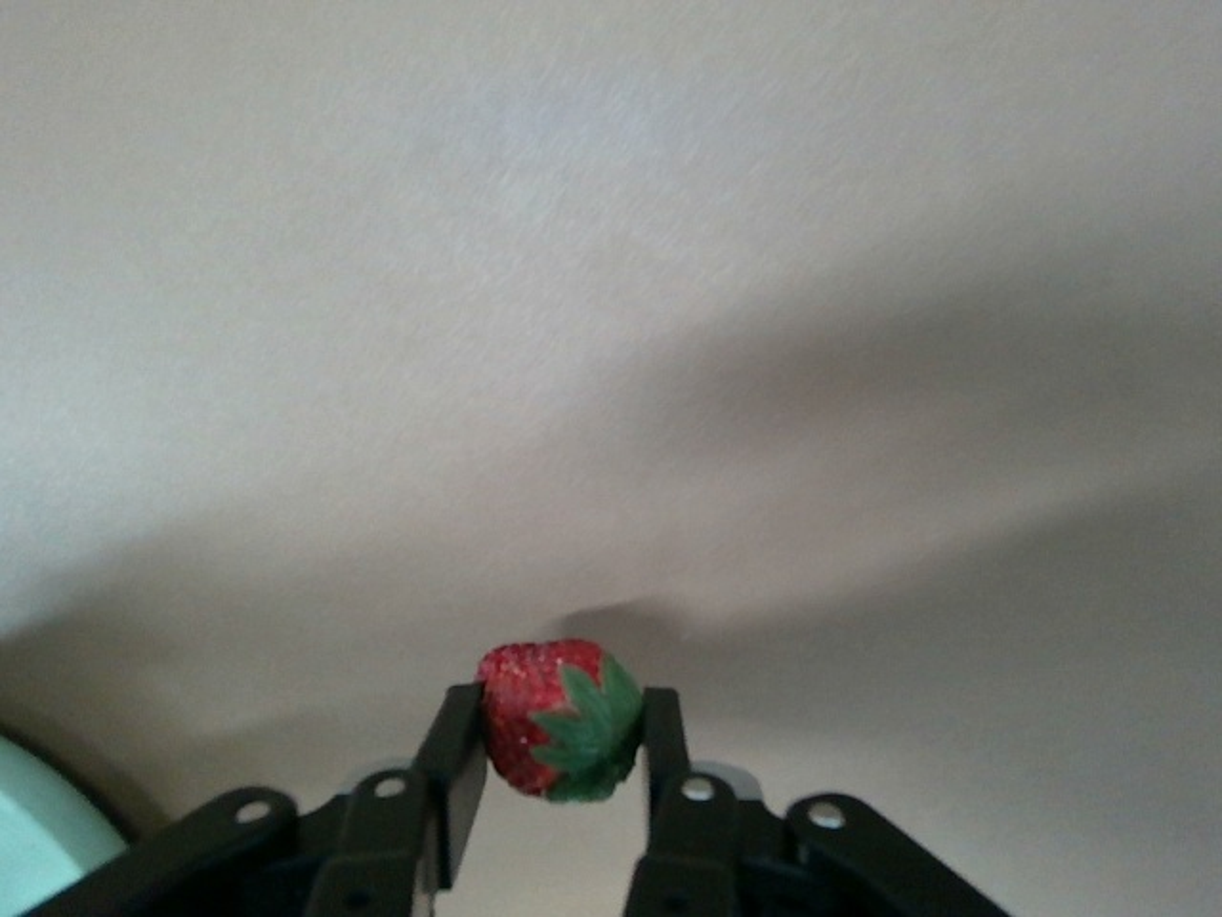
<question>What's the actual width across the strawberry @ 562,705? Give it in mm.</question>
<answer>Approximately 31 millimetres.</answer>
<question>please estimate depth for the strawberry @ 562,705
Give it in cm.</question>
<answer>About 14.2 centimetres.</answer>
